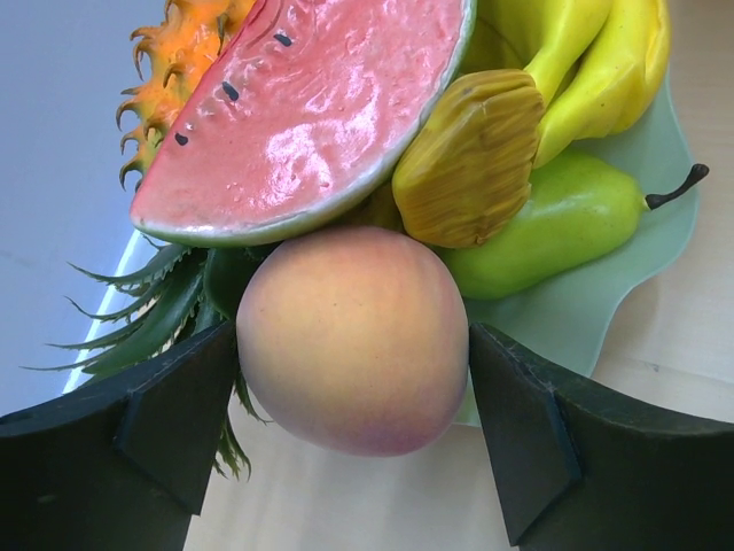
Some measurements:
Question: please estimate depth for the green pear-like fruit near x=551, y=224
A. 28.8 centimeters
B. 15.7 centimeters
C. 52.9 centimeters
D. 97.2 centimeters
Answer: B.

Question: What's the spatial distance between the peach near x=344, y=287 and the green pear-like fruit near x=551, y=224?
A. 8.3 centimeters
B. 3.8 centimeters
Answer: A.

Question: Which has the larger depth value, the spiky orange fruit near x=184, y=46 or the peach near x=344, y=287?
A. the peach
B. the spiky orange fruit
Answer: B.

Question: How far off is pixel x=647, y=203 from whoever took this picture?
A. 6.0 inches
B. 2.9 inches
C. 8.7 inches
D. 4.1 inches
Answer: A.

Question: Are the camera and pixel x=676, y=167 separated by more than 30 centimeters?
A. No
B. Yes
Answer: A.

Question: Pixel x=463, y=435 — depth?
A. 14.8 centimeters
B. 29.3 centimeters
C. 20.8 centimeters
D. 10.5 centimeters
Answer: C.

